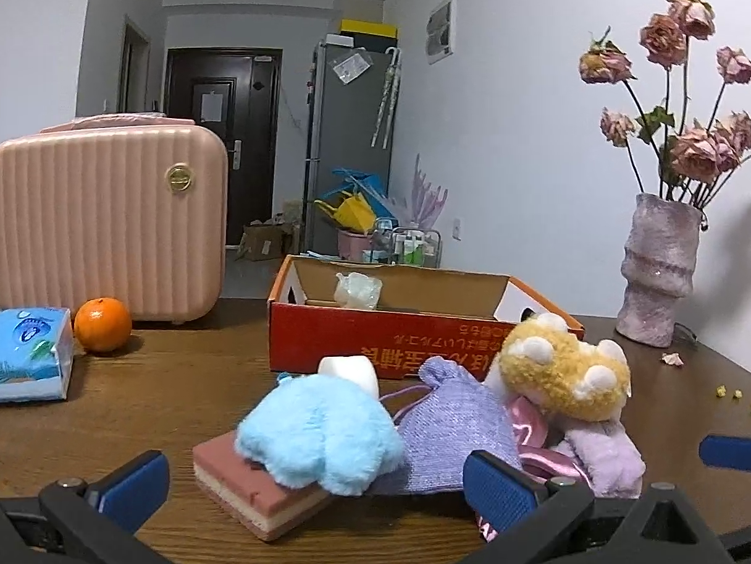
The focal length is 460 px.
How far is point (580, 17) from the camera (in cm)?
92.9
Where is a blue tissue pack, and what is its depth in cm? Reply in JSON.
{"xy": [12, 355], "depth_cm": 32.9}
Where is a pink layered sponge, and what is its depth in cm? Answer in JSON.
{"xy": [270, 509], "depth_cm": 23.1}
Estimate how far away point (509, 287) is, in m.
0.624
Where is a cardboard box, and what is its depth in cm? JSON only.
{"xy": [390, 333], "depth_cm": 42.8}
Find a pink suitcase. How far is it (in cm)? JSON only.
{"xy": [91, 213], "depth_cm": 46.1}
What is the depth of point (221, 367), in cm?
45.1
